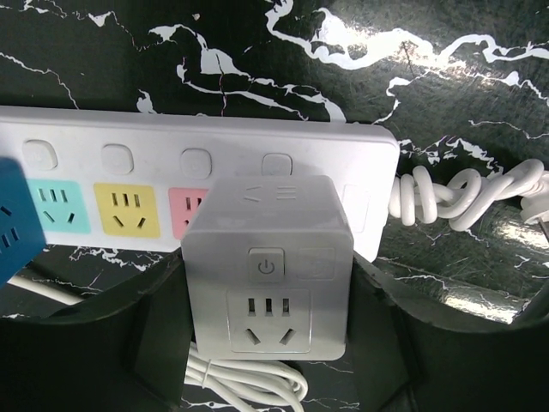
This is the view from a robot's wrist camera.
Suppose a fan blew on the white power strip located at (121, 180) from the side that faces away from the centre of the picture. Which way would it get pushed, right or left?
right
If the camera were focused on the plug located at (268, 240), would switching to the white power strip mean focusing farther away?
yes
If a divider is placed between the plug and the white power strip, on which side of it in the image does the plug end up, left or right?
right
